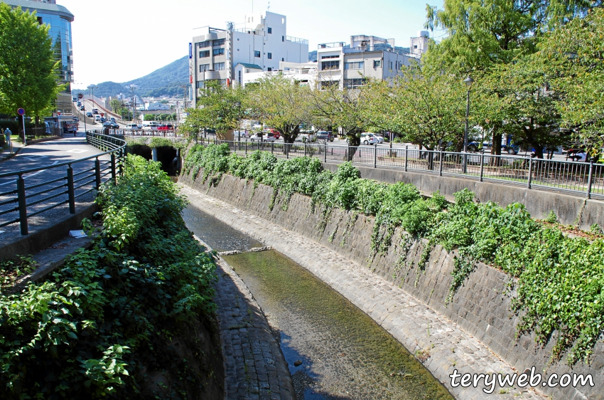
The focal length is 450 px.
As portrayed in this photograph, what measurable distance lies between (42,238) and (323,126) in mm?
24307

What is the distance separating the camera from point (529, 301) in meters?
8.71

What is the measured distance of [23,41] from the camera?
1457 inches

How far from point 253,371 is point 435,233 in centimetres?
606

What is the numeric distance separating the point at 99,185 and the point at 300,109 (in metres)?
22.0

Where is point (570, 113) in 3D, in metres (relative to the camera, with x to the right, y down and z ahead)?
(9.30, -2.99, 15.63)

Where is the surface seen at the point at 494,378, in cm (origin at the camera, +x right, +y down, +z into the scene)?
(368, 340, 861)

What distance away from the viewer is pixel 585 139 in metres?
15.3

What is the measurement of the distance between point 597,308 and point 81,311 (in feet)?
25.2

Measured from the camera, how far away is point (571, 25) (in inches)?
687

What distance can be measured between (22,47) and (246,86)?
18632 mm

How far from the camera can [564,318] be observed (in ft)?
25.9

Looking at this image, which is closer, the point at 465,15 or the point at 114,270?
the point at 114,270

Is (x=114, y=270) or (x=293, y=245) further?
(x=293, y=245)

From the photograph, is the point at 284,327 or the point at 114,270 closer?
the point at 114,270

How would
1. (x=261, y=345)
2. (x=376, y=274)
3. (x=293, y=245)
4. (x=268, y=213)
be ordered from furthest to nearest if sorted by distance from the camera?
(x=268, y=213) → (x=293, y=245) → (x=376, y=274) → (x=261, y=345)

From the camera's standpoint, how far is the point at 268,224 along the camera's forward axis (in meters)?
21.2

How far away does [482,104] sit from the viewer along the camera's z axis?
816 inches

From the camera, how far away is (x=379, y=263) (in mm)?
14125

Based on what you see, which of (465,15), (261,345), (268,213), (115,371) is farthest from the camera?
(465,15)

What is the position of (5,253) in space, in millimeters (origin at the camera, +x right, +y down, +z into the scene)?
(-4148, 740, 6305)

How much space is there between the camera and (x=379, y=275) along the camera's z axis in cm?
1400

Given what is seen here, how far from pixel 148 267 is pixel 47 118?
5977 centimetres
